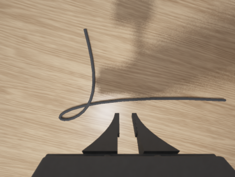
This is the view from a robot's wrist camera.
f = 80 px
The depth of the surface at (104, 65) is 16 centimetres.
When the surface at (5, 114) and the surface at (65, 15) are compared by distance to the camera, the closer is the surface at (65, 15).
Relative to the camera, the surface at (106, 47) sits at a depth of 16 centimetres.
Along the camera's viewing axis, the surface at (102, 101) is 17 centimetres out.
